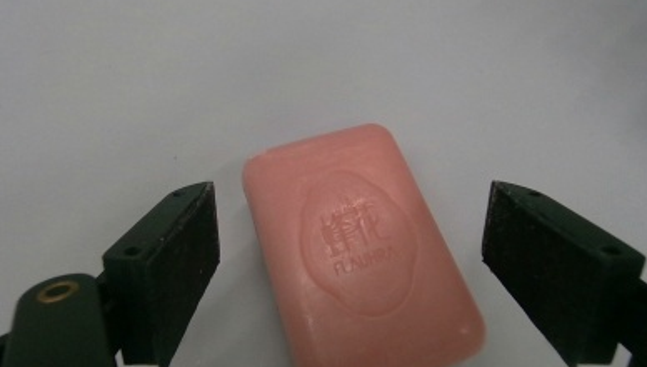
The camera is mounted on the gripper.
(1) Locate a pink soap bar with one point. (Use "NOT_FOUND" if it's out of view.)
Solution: column 362, row 249
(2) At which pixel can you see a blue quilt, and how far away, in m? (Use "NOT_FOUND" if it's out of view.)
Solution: NOT_FOUND
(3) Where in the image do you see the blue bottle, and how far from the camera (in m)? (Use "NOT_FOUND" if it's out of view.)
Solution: NOT_FOUND
